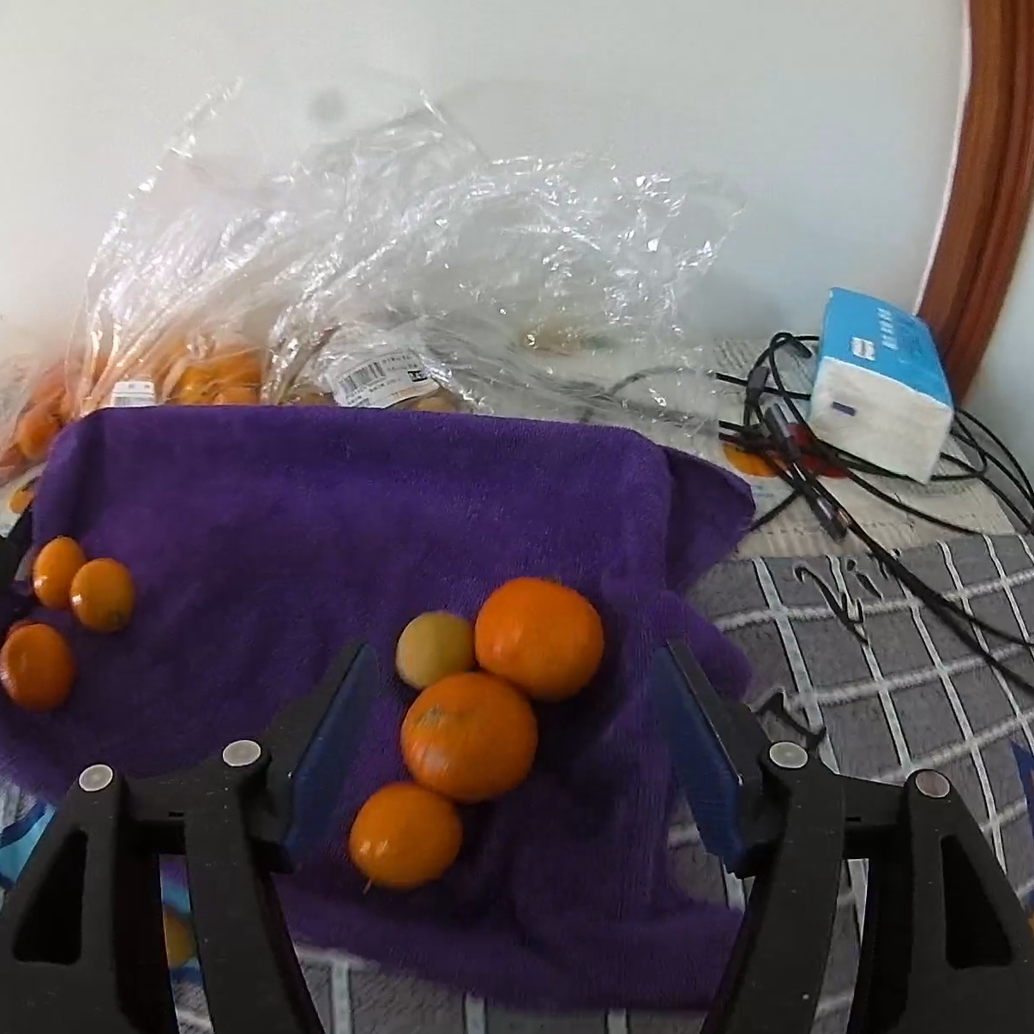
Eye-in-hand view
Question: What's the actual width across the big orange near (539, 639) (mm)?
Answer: 42 millimetres

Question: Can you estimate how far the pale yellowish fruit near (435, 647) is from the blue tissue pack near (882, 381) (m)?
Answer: 0.263 metres

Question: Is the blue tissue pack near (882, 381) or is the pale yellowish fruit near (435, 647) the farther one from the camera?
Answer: the blue tissue pack

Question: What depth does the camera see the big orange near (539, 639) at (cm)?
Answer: 15.7 centimetres

